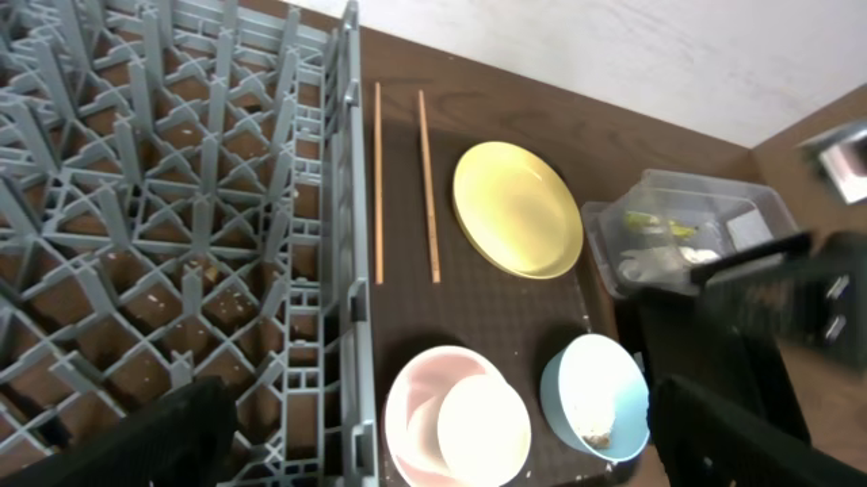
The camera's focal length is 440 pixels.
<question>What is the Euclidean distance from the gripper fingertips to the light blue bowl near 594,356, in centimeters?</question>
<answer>42.0 centimeters</answer>
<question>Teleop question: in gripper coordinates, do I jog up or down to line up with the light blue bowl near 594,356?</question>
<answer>down</answer>
